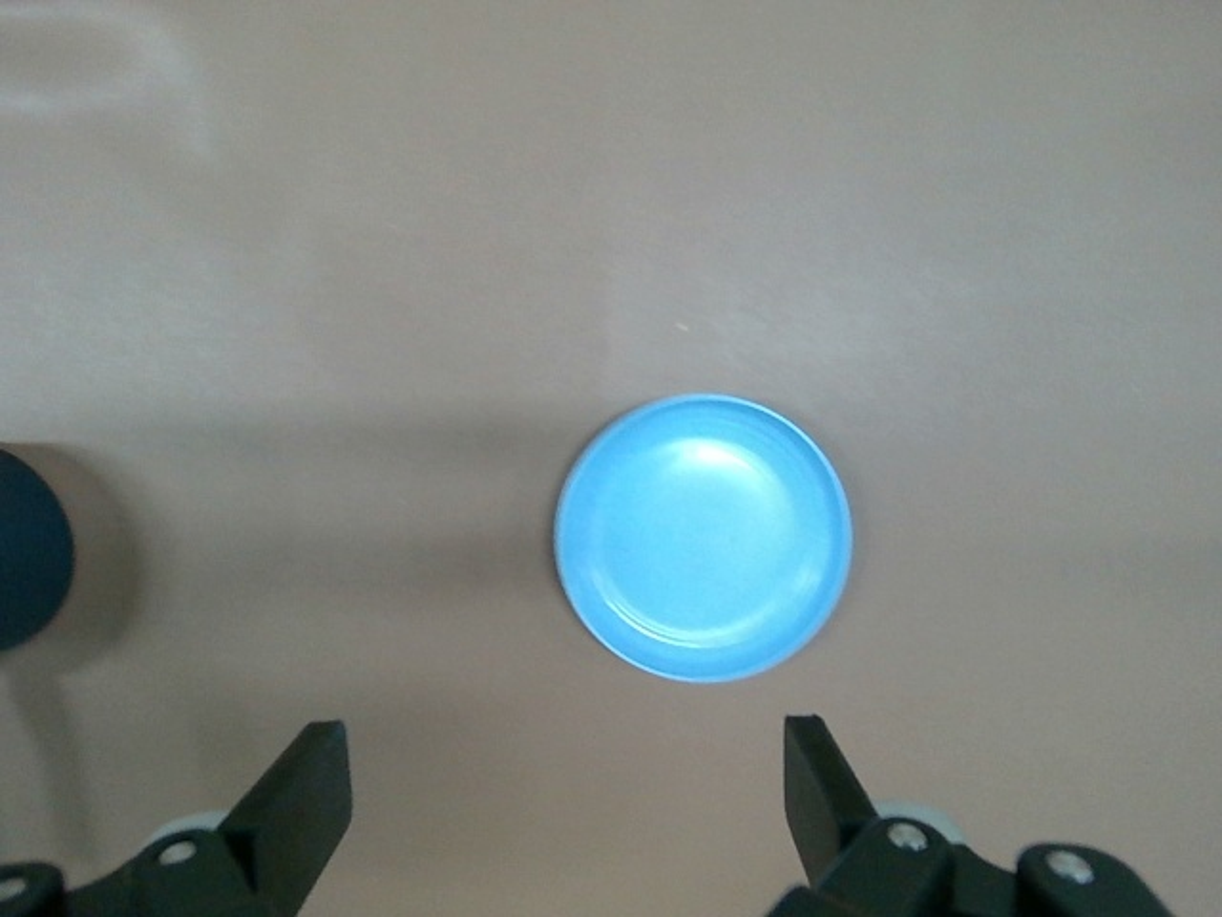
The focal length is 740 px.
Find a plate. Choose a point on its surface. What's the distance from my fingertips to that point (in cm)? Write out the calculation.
Where the fingertips would meet: at (567, 730), depth ~ 16.4 cm
Plate: at (707, 526), depth ~ 50.9 cm
Forward = object depth - fingertip depth = 50.9 - 16.4 = 34.5 cm
Right of the fingertips ~ 7.4 cm
Down from the fingertips ~ -1.5 cm
Straight-line distance = sqrt(forward**2 + right**2 + down**2) = sqrt(34.5**2 + 7.4**2 + (-1.5)**2) = 35.3 cm
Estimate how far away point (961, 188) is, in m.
0.482
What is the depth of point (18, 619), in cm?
50.1
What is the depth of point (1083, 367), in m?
0.491
